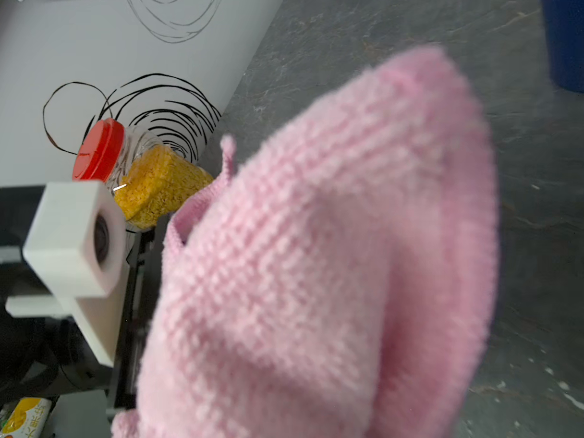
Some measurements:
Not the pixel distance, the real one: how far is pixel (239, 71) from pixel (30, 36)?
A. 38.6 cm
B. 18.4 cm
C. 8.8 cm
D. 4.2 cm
A. 38.6 cm
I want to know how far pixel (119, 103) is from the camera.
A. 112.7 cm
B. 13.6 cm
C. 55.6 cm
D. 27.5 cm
C. 55.6 cm
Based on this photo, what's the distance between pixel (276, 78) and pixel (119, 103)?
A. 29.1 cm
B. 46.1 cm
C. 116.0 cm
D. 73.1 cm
A. 29.1 cm
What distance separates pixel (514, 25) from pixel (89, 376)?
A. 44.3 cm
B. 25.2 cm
A. 44.3 cm
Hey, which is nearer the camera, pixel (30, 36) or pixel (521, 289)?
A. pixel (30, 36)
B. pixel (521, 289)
B. pixel (521, 289)
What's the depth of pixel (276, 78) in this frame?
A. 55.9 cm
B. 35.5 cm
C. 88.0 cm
A. 55.9 cm
